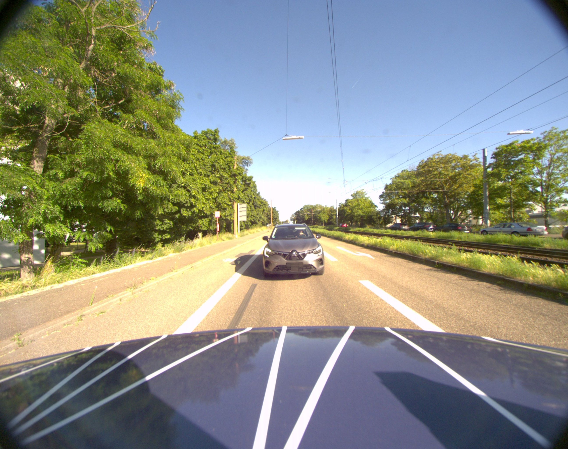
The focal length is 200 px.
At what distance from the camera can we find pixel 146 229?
41.0ft

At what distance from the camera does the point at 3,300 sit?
4.65 metres

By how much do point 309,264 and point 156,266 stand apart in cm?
709

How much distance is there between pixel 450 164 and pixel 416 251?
31.2 m

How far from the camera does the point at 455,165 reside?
94.1ft

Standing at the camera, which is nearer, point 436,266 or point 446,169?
point 436,266

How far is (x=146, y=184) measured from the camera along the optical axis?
18.6 feet

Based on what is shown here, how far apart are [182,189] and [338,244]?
11.6 meters

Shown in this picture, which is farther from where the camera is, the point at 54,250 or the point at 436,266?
the point at 54,250

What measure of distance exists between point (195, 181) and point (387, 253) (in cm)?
1218

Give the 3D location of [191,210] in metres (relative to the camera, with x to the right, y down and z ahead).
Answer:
(-5.63, -0.99, 12.04)

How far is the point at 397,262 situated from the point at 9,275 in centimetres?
2254

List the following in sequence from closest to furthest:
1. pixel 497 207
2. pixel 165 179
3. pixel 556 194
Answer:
pixel 165 179, pixel 556 194, pixel 497 207

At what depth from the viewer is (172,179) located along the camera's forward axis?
7.43 m

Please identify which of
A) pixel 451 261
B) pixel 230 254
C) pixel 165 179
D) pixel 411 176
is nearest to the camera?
pixel 451 261

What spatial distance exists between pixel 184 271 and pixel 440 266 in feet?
29.2

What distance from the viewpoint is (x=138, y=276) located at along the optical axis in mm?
6938

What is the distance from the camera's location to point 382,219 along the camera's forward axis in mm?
61328

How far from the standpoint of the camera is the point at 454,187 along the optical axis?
1306 inches

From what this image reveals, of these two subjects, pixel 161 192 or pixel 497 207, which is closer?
pixel 161 192

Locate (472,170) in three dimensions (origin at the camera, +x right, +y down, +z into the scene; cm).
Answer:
(3054, -910, 3252)

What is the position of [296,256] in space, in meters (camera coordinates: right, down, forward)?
(0.30, 0.78, 5.27)

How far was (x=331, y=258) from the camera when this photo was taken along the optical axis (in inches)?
373
